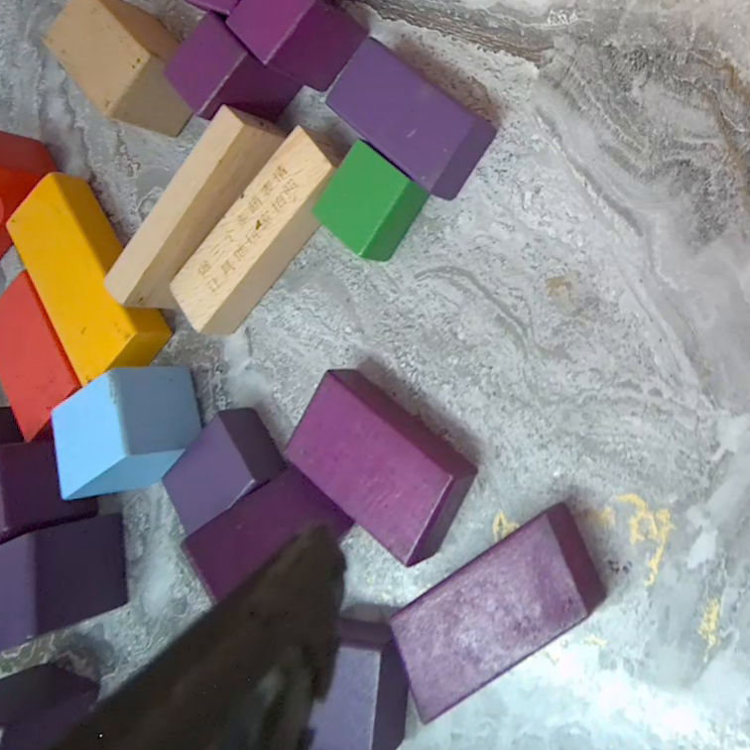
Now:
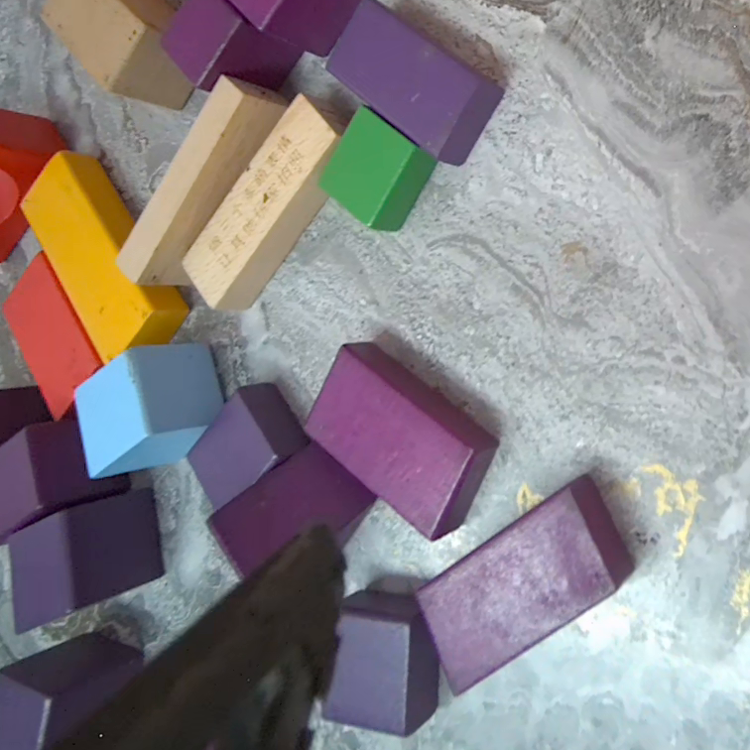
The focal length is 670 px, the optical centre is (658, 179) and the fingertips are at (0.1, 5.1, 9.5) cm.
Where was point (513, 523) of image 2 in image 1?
[489, 550]
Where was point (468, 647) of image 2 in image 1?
[439, 674]
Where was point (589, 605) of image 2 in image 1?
[561, 631]
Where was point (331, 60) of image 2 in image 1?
[330, 94]
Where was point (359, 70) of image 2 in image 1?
[358, 106]
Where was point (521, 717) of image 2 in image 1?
[488, 748]
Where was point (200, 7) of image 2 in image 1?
[206, 39]
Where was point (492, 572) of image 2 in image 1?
[466, 599]
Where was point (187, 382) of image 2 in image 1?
[166, 405]
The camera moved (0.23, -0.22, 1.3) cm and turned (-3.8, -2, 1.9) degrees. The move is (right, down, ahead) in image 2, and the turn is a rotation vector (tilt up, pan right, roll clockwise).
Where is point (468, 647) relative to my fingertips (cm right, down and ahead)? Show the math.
Same point in image 1: (439, 674)
Lens distortion: small
With the camera's turn undone = (439, 674) rotated by (3.8, 2, -1.9) degrees = (489, 610)
Parallax in y = 610 − 647 = -37 px
Pixels from centre = 610 − 179 = 431 px
Depth = (focal length × move down − pixels from centre × move ahead) / parallax = (670 × (-0.22) − 431 × 1.3) / (-37) = (-147.4 − 560.3) / (-37) = -707.7 / (-37) = 19.1 cm
Right of the camera ≈ -5.4 cm
Down from the camera ≈ 12.5 cm
From the fingertips = (right, down, depth) − fingertips = (-5.4, 12.5, 19.1) − (0.1, 5.1, 9.5) = (-5.5, 7.4, 9.6) cm
Would the fingertips close on that exact spot? no
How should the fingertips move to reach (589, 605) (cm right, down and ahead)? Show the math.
Same point in image 1: (561, 631)
Lens distortion: small
With the camera's turn undone = (561, 631) rotated by (3.8, 2, -1.9) degrees = (602, 570)
Parallax in y = 570 − 605 = -35 px
Pixels from centre = 570 − 179 = 391 px
Depth = (focal length × move down − pixels from centre × move ahead) / parallax = (670 × (-0.22) − 391 × 1.3) / (-35) = (-147.4 − 508.3) / (-35) = -655.7 / (-35) = 18.7 cm
Right of the camera ≈ -1.9 cm
Down from the camera ≈ 11.1 cm
From the fingertips = (right, down, depth) − fingertips = (-1.9, 11.1, 18.7) − (0.1, 5.1, 9.5) = (-2.0, 6.0, 9.2) cm
Would the fingertips close on that exact spot? no
